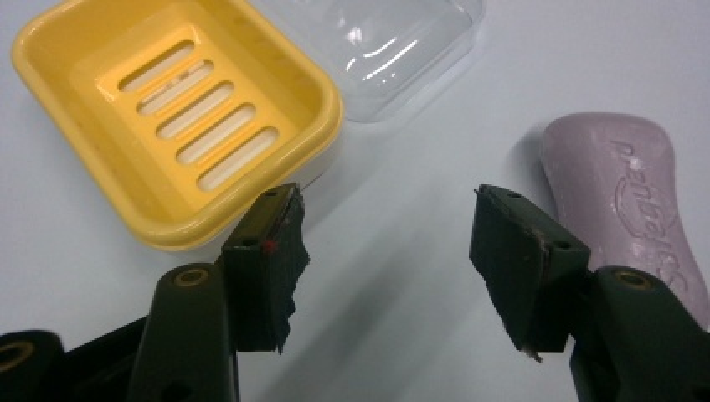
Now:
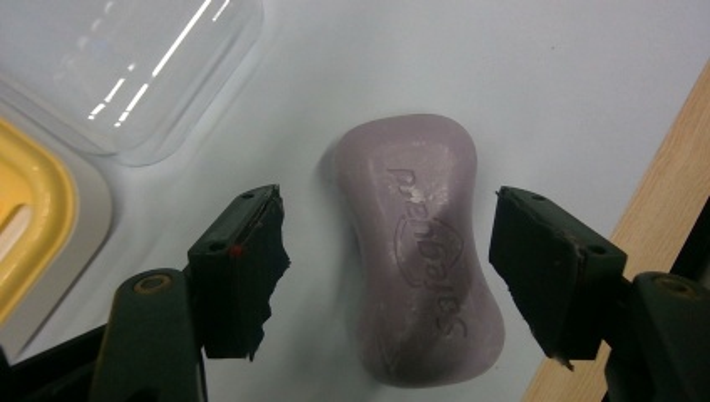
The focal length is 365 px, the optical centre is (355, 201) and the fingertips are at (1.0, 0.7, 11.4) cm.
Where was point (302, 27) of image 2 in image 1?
[508, 47]
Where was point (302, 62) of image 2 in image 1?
[505, 72]
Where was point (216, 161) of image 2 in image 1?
[425, 130]
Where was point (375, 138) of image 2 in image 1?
[595, 118]
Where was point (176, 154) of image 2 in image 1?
[392, 119]
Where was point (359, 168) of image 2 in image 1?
[580, 137]
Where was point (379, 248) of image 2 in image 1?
[597, 200]
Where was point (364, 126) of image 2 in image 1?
[578, 112]
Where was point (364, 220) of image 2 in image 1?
[580, 178]
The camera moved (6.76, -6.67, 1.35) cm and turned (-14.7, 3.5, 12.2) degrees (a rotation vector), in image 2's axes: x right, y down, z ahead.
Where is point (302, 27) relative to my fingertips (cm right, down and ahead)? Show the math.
Same point in image 1: (508, 47)
Lens distortion: small
Without the rotation = (508, 47) rotated by (14.7, -3.5, -12.2) degrees = (454, -107)
Parallax in x = 454 − 302 = 152 px
Pixels from centre = 454 − 355 = 99 px
Depth = (focal length × move right − pixels from centre × move ahead) ÷ parallax = (365 × 6.76 − 99 × 1.35) ÷ 152 = (2467.4 − 133.65) ÷ 152 = 2333.75 ÷ 152 = 15.4 cm
Right of the camera = (x − centre x) × depth ÷ focal length = (302 − 355) × 15.4 ÷ 365 = -2.2 cm
Down from the camera = (y − centre y) × depth ÷ focal length = (27 − 201) × 15.4 ÷ 365 = -7.3 cm
From the fingertips = (right, down, depth) − fingertips = (-2.2, -7.3, 15.4) − (1.0, 0.7, 11.4) = (-3.2, -8.0, 4.0) cm
Between the fingers? no
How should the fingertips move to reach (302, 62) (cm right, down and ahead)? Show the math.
Same point in image 1: (505, 72)
Lens distortion: small
Without the rotation = (505, 72) rotated by (14.7, -3.5, -12.2) degrees = (455, -74)
Parallax in x = 455 − 302 = 153 px
Pixels from centre = 455 − 355 = 100 px
Depth = (focal length × move right − pixels from centre × move ahead) ÷ parallax = (365 × 6.76 − 100 × 1.35) ÷ 153 = (2467.4 − 135) ÷ 153 = 2332.4 ÷ 153 = 15.2 cm
Right of the camera = (x − centre x) × depth ÷ focal length = (302 − 355) × 15.2 ÷ 365 = -2.2 cm
Down from the camera = (y − centre y) × depth ÷ focal length = (62 − 201) × 15.2 ÷ 365 = -5.8 cm
From the fingertips = (right, down, depth) − fingertips = (-2.2, -5.8, 15.2) − (1.0, 0.7, 11.4) = (-3.2, -6.5, 3.8) cm
Between the fingers? no
